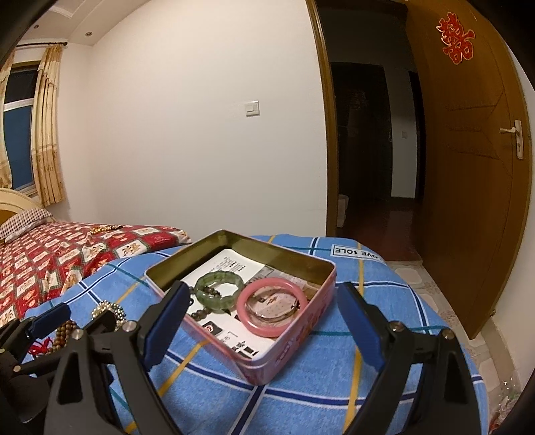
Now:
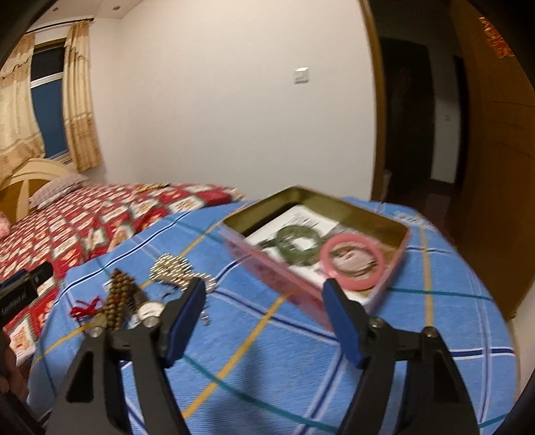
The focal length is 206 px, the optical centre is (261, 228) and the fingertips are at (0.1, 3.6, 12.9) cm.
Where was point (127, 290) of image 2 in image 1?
[69, 333]
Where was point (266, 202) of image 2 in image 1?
[196, 247]
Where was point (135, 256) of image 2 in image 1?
[81, 301]
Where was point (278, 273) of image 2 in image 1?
[187, 324]
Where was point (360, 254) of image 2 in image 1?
[284, 297]
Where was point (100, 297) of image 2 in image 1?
[50, 338]
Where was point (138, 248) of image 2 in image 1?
[83, 293]
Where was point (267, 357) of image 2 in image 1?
[180, 402]
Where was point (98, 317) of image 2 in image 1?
[49, 354]
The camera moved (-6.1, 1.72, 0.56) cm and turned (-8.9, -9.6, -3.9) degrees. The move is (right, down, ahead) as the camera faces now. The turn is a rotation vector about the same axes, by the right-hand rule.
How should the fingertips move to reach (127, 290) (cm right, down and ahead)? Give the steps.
Same point in image 1: (69, 333)
Lens distortion: too large to triangulate
Depth by eye ≈ 18.8 cm
Right of the camera ≈ -15.1 cm
Down from the camera ≈ 6.9 cm
Offset = (right, down, depth) - fingertips = (-15.1, 6.9, 18.8) - (0.1, 3.6, 12.9) = (-15.2, 3.3, 5.9) cm
Is that point where the fingertips would close? no
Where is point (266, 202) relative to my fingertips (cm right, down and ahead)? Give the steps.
Same point in image 1: (196, 247)
Lens distortion: too large to triangulate
Depth by eye ≈ 30.6 cm
Right of the camera = (x - centre x) * depth / focal length = (266 - 261) * 30.6 / 206 = 0.7 cm
Down from the camera = (y - centre y) * depth / focal length = (202 - 228) * 30.6 / 206 = -3.9 cm
Offset = (right, down, depth) - fingertips = (0.7, -3.9, 30.6) - (0.1, 3.6, 12.9) = (0.6, -7.5, 17.7) cm
Is that point where the fingertips would close? no
